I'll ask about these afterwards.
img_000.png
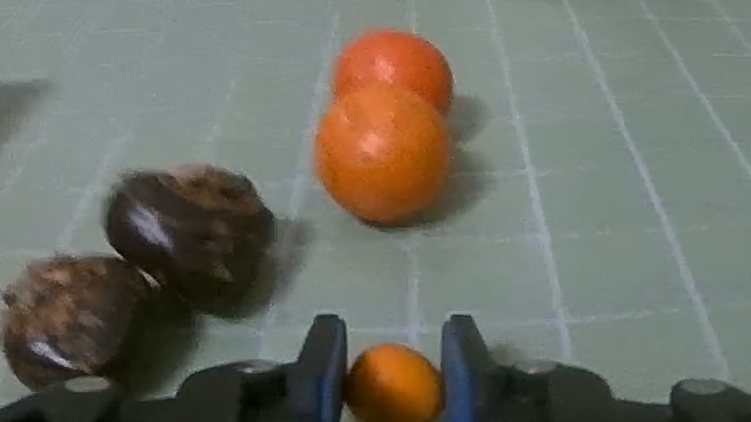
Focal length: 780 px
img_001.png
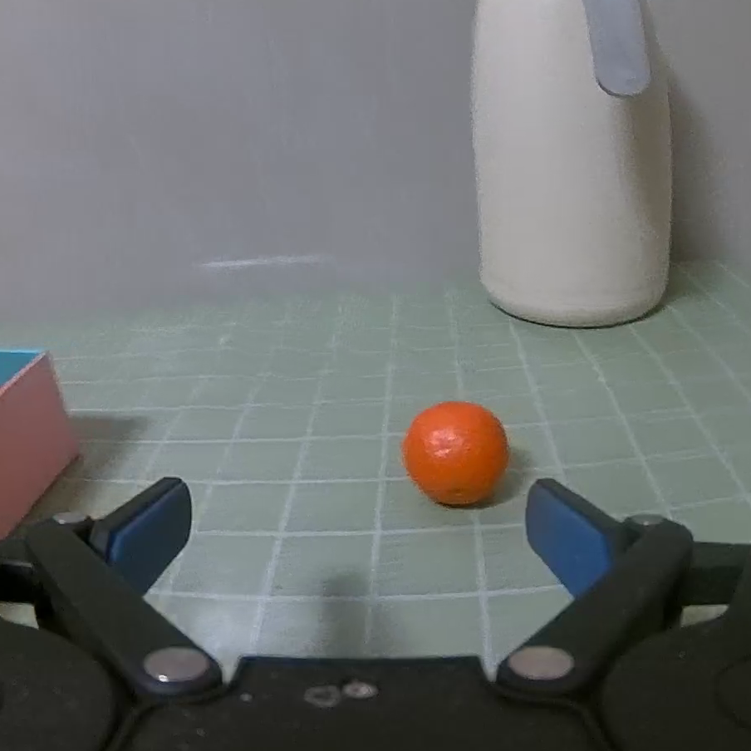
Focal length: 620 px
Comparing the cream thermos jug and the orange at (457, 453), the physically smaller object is the orange.
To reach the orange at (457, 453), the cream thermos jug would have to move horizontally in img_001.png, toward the left.
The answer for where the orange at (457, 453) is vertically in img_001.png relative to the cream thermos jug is down.
